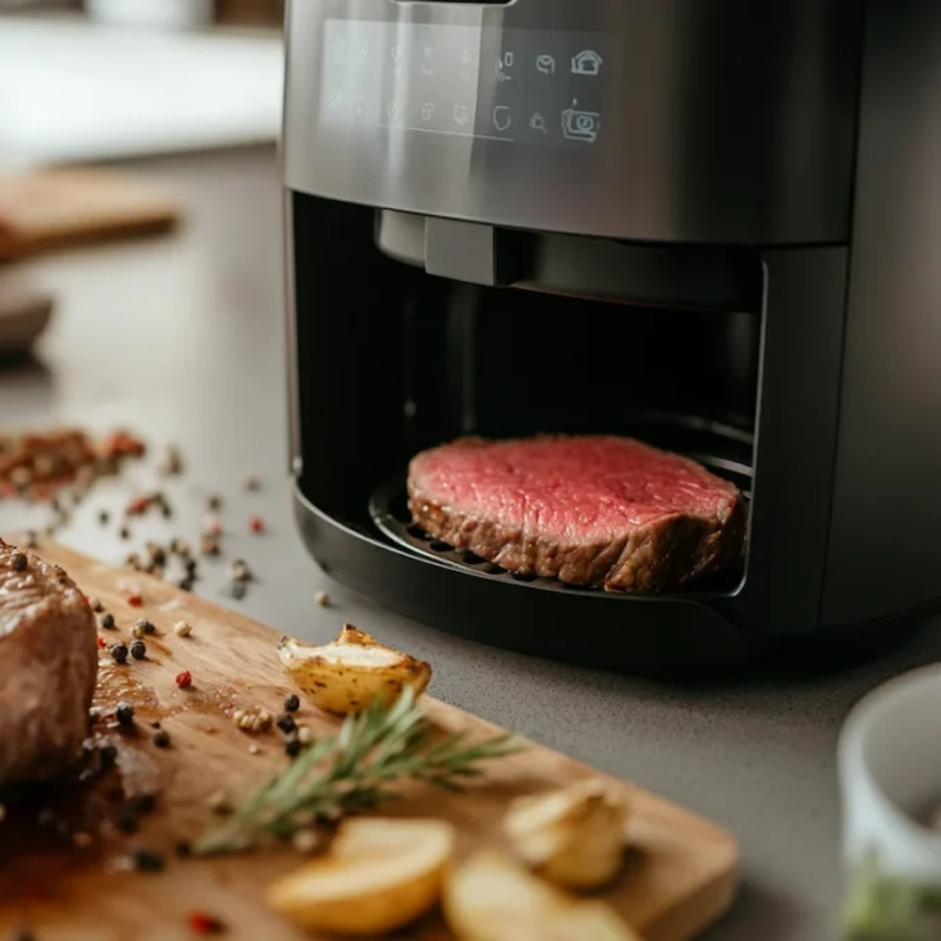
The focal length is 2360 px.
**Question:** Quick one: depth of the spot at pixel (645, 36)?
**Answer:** 67.0 cm

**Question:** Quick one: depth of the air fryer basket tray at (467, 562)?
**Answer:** 77.0 cm

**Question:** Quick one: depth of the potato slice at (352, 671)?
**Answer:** 71.3 cm

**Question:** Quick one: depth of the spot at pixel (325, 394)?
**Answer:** 82.2 cm

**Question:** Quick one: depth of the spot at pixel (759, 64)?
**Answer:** 66.1 cm

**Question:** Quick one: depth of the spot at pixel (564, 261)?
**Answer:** 71.3 cm

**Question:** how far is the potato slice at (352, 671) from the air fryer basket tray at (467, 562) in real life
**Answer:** 7.6 cm

